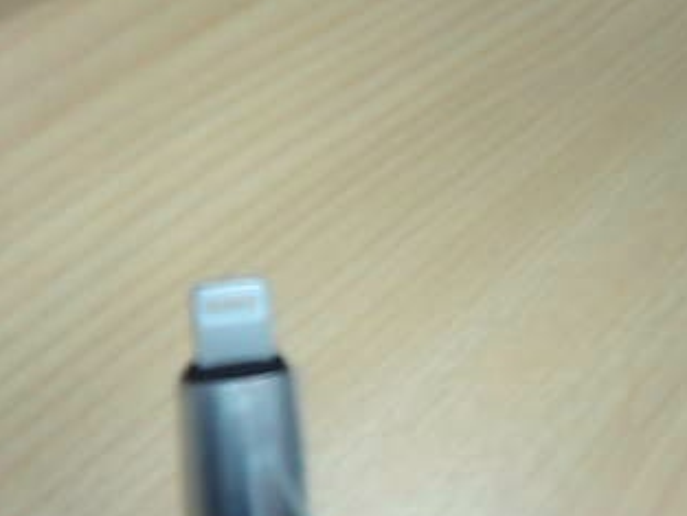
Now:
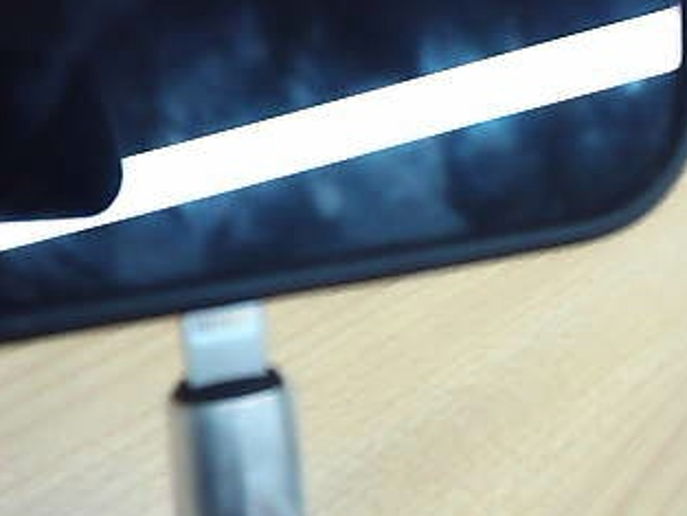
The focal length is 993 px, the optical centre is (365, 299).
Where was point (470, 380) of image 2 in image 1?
[556, 260]
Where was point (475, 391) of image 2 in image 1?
[563, 270]
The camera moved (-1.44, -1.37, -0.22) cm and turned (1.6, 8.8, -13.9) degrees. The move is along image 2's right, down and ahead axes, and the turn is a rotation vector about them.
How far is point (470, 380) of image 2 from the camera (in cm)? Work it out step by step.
In image 1: (556, 260)
Lens distortion: small
Corrected for the turn = (556, 260) rotated by (-1.6, -8.8, 13.9) degrees = (403, 316)
Disparity in x = 403 - 470 = -67 px
Pixels from centre = 403 - 365 = 38 px
Depth = (focal length * move right - pixels from centre * move ahead) / disparity = (993 * (-1.44) - 38 * (-0.22)) / (-67) = (-1429.92 - (-8.36)) / (-67) = -1421.56 / (-67) = 21.2 cm
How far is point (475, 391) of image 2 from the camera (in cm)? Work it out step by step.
In image 1: (563, 270)
Lens distortion: small
Corrected for the turn = (563, 270) rotated by (-1.6, -8.8, 13.9) degrees = (407, 327)
Disparity in x = 407 - 475 = -68 px
Pixels from centre = 407 - 365 = 42 px
Depth = (focal length * move right - pixels from centre * move ahead) / disparity = (993 * (-1.44) - 42 * (-0.22)) / (-68) = (-1429.92 - (-9.24)) / (-68) = -1420.68 / (-68) = 20.9 cm
